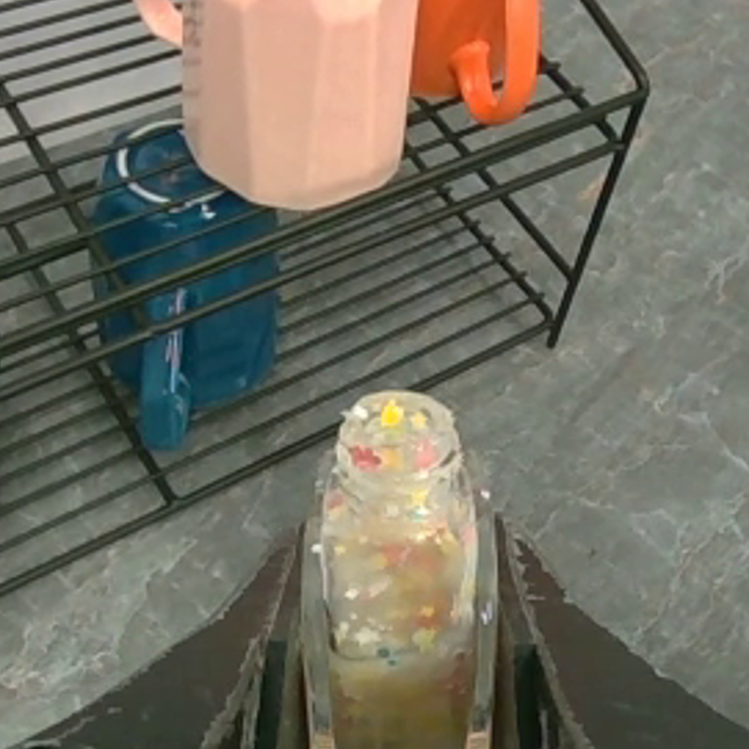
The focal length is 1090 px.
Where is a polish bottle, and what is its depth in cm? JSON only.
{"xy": [399, 634], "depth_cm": 11.8}
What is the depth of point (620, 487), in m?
0.52
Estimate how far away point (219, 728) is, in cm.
8.3
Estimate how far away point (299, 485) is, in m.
0.50
